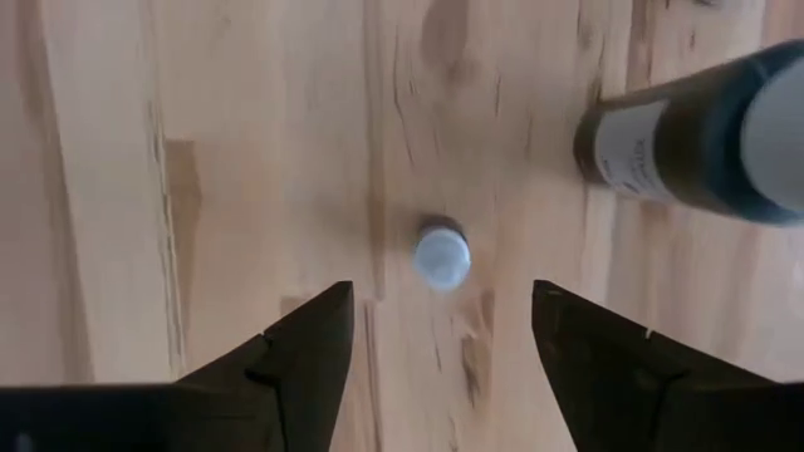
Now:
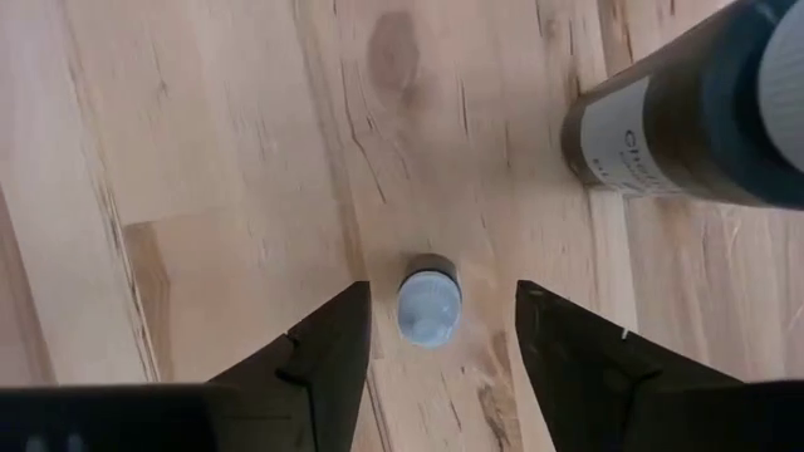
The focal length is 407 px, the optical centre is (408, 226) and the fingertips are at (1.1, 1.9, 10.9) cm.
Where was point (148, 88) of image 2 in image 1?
[211, 19]
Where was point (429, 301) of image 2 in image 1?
[448, 252]
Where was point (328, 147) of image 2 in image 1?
[370, 104]
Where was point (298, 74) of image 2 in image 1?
[355, 32]
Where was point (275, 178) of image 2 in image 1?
[317, 124]
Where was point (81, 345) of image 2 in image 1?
[107, 246]
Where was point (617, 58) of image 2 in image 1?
[637, 77]
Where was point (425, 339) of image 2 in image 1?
[441, 282]
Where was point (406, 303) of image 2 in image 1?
[428, 250]
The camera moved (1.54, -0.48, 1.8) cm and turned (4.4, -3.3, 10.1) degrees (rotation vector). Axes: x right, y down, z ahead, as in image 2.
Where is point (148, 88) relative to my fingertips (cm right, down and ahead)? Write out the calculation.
In image 1: (211, 19)
Lens distortion: small
With the camera's turn undone = (211, 19) rotated by (-4.4, 3.3, -10.1) degrees = (216, 95)
Shift in x = 216 - 148 = 68 px
Pixels from centre = 216 - 408 = -192 px
Depth = (focal length * move right - pixels from centre * move ahead) / shift = (407 * 1.54 - (-192) * 1.8) / 68 = (626.78 - (-345.6)) / 68 = 972.38 / 68 = 14.3 cm
Right of the camera: about -9.3 cm
Down from the camera: about -4.9 cm
Offset = (right, down, depth) - fingertips = (-9.3, -4.9, 14.3) - (1.1, 1.9, 10.9) = (-10.4, -6.8, 3.4) cm
Would the fingertips close on that exact spot? no
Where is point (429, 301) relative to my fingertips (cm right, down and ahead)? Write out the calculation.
In image 1: (448, 252)
Lens distortion: small
With the camera's turn undone = (448, 252) rotated by (-4.4, 3.3, -10.1) degrees = (479, 274)
Shift in x = 479 - 429 = 50 px
Pixels from centre = 479 - 408 = 71 px
Depth = (focal length * move right - pixels from centre * move ahead) / shift = (407 * 1.54 - 71 * 1.8) / 50 = (626.78 - 127.8) / 50 = 498.98 / 50 = 10.0 cm
Right of the camera = (x - centre x) * depth / focal length = (429 - 408) * 10.0 / 407 = 0.5 cm
Down from the camera = (y - centre y) * depth / focal length = (301 - 226) * 10.0 / 407 = 1.8 cm
Offset = (right, down, depth) - fingertips = (0.5, 1.8, 10.0) - (1.1, 1.9, 10.9) = (-0.6, -0.1, -0.9) cm
Would the fingertips close on that exact spot? yes
